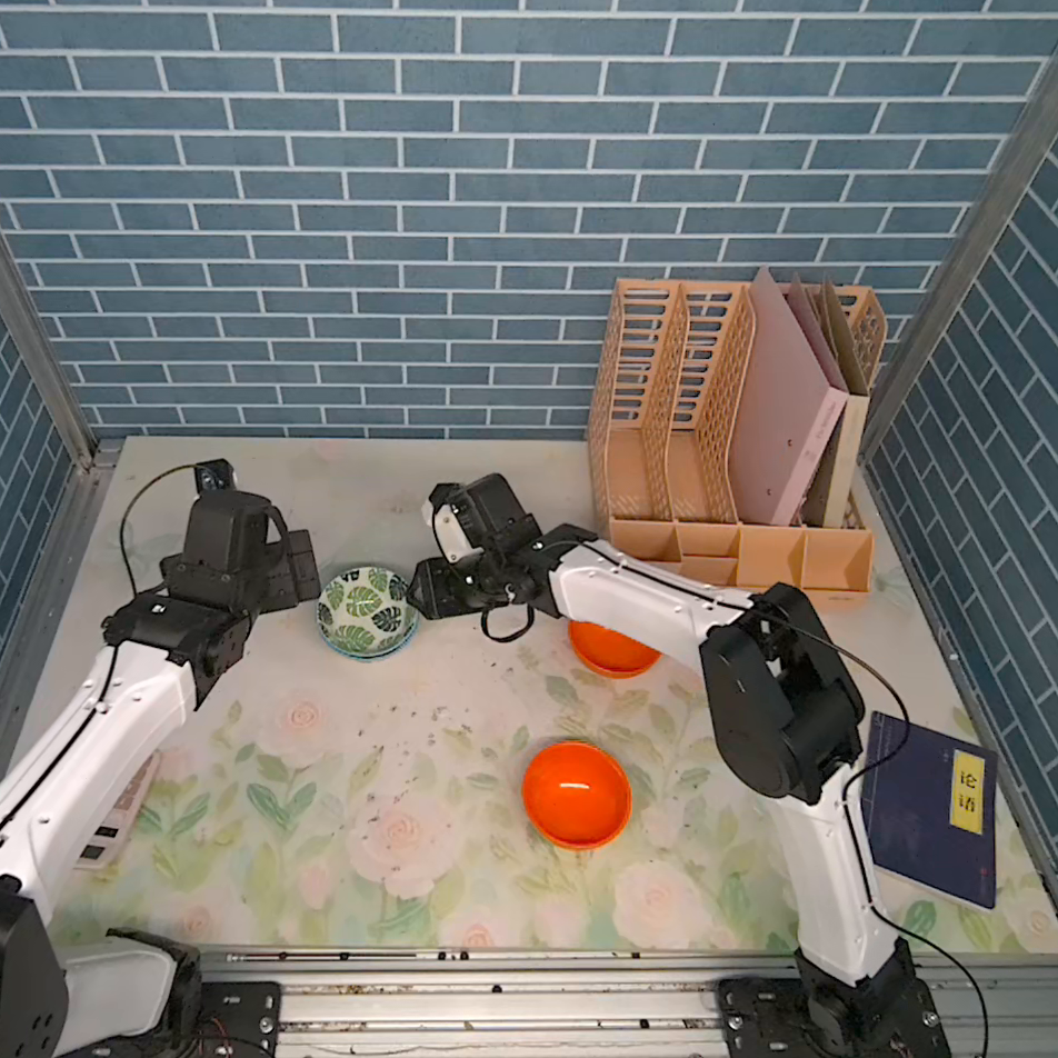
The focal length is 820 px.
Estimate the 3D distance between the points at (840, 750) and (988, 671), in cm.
55.7
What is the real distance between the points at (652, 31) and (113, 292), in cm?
71.5
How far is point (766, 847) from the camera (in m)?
0.863
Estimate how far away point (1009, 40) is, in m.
0.843
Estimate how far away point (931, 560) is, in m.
1.117
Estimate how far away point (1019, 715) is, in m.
0.950
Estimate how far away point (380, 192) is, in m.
0.964
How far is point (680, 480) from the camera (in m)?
1.180
